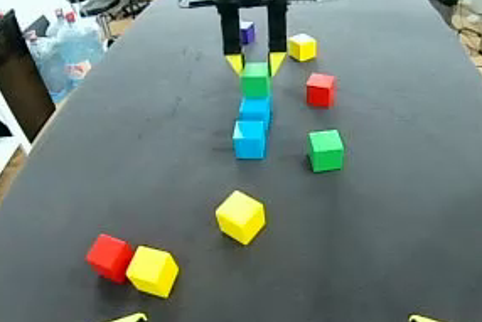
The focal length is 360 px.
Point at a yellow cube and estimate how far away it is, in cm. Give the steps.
Position in the image: (243, 218)
Edges: (225, 201), (257, 233)
Apparent size = √((257 − 225)² + (233 − 201)²) = 45 px
Physical size ≈ 4.0 cm
Distance = focal length × physical size ÷ apparent size = 360 × 4.0 ÷ 45 = 32.0 cm
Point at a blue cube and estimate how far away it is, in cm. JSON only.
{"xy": [250, 137], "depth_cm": 37.0}
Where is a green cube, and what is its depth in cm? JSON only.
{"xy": [324, 142], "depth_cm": 35.9}
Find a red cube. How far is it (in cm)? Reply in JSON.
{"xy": [108, 255], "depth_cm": 28.3}
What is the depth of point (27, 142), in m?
1.55
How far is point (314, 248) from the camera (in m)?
0.31
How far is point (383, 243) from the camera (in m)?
0.31
